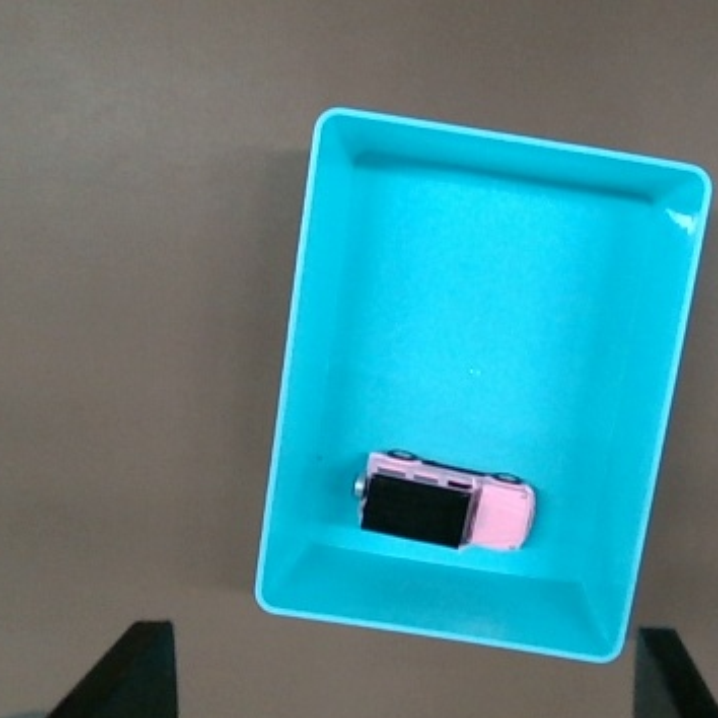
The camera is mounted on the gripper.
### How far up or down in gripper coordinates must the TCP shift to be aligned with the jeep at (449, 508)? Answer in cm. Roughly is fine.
Down: 9 cm

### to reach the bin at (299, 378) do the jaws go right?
No

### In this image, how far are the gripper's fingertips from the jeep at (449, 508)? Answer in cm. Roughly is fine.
38 cm

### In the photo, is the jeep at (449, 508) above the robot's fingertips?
Yes

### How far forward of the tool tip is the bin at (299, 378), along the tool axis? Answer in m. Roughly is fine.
0.36 m

